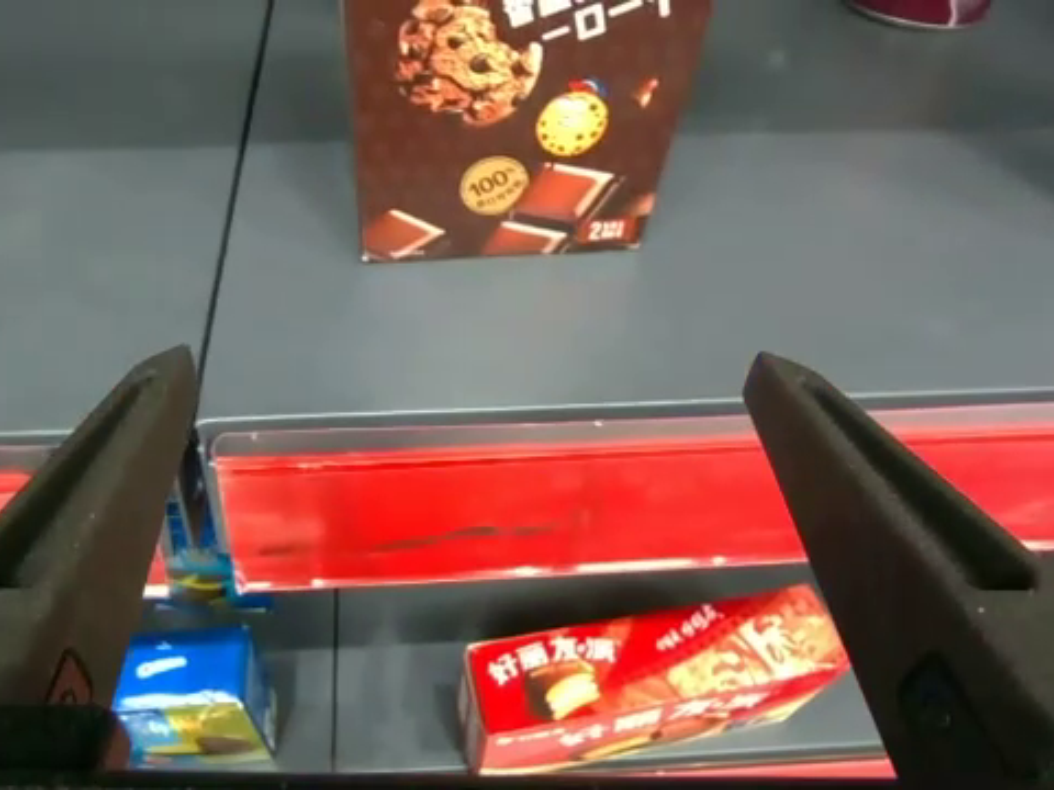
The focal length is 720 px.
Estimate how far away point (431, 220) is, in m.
0.211
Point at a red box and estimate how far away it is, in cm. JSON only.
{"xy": [582, 692], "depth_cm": 42.1}
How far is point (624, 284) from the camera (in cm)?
21.8
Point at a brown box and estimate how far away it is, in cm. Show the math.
Position in the image: (519, 91)
Endpoints: (354, 130), (673, 130)
Size in the image = 673 - 354 = 319 px
Physical size ≈ 8.6 cm
Distance = focal length · physical size / size in the image = 720 · 8.6 / 319 = 19.4 cm
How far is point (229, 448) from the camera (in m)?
0.183
